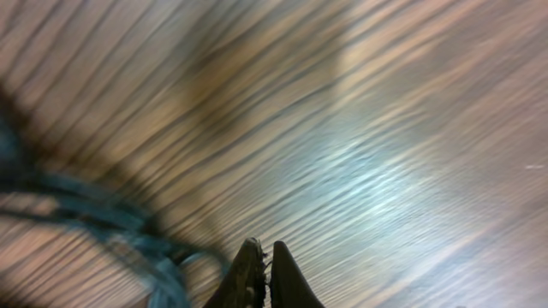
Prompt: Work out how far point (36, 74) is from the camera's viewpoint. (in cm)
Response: 10.9 centimeters

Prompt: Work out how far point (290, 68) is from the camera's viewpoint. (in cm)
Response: 11.4 centimeters

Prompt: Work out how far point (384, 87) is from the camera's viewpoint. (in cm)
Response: 11.9 centimeters

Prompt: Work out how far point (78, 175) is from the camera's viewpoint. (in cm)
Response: 12.9 centimeters

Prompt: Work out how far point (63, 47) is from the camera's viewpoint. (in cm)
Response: 10.6 centimeters

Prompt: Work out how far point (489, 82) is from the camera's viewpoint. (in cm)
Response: 12.1 centimeters

